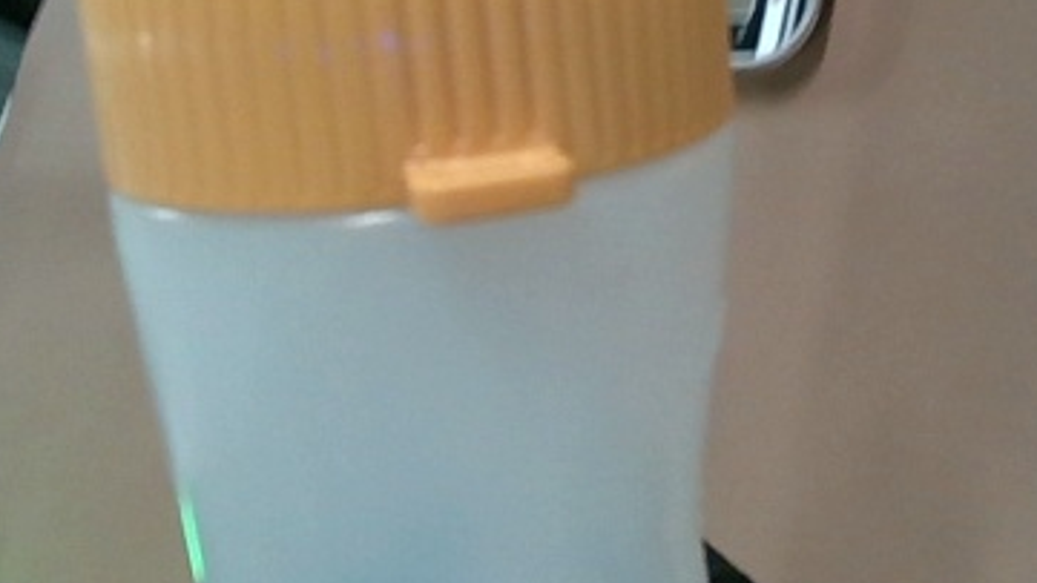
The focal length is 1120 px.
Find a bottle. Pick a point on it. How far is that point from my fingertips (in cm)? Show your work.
Where the fingertips would meet: pixel (551, 532), depth ≈ 16.4 cm
Bottle: pixel (417, 93), depth ≈ 7.3 cm
Ahead = object depth − fingertip depth = 7.3 − 16.4 = -9.1 cm
Right of the fingertips ≈ -0.3 cm
Down from the fingertips ≈ -6.2 cm
Straight-line distance = √(ahead² + right² + down²) = √((-9.1)² + (-0.3)² + (-6.2)²) = 11.0 cm
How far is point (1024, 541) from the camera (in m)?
0.29
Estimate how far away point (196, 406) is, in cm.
8.4
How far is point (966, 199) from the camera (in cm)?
33.8
